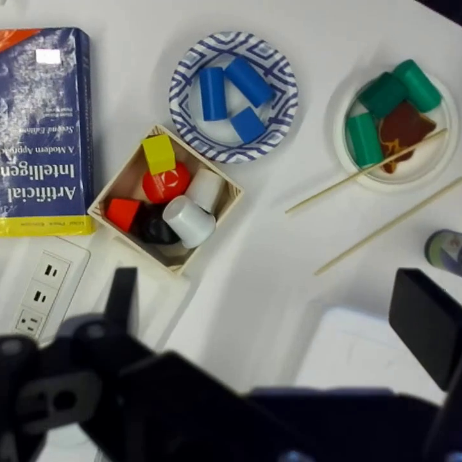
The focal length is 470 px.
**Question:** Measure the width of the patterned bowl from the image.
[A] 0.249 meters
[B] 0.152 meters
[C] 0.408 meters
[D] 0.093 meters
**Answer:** [B]

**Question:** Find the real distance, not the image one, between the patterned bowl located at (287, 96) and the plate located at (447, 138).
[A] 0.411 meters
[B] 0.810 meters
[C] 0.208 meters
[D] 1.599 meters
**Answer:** [C]

